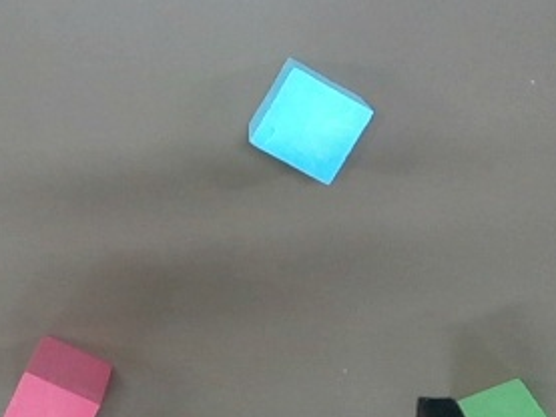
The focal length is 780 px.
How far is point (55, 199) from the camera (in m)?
0.584
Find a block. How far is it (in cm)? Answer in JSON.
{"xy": [310, 121], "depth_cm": 51.0}
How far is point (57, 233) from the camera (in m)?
0.589
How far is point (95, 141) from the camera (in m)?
0.577
